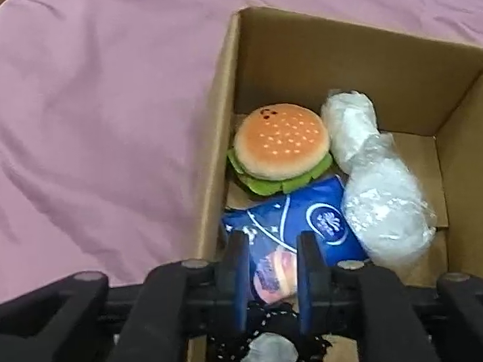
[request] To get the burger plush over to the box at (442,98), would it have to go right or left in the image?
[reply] right
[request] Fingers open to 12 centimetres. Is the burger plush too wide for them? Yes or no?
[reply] no
